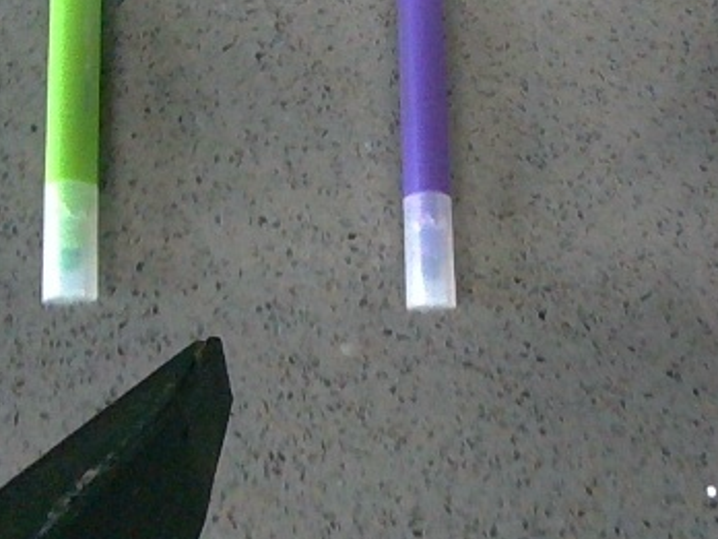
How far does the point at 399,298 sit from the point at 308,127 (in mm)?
65

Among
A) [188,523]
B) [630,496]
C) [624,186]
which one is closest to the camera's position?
[188,523]

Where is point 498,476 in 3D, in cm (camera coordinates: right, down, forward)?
(4.2, 6.1, 24.7)

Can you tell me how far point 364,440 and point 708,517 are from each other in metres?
0.106

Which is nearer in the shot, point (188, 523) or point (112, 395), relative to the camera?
point (188, 523)

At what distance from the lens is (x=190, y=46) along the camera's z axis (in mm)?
282

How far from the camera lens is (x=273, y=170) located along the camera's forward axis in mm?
271

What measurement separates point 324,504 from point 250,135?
4.63 inches

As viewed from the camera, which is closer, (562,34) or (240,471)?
(240,471)

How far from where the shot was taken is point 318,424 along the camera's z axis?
0.253 meters

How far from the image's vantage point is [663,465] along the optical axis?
244 mm

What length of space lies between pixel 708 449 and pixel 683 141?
10.1 centimetres

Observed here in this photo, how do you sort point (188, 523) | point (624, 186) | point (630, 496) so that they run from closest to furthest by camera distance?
point (188, 523) → point (630, 496) → point (624, 186)

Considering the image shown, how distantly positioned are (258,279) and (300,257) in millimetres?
14

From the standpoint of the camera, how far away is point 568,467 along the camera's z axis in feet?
0.807

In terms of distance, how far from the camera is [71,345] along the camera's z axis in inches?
10.34

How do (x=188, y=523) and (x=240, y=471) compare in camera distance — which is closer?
(x=188, y=523)

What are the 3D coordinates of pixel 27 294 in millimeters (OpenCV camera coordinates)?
(-99, 7, 266)

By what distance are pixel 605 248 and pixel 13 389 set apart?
184 millimetres

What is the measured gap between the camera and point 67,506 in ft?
0.246

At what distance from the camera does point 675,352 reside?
0.251 m

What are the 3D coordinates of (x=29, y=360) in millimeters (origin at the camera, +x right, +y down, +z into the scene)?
(-96, 26, 262)

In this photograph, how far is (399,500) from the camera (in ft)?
0.811
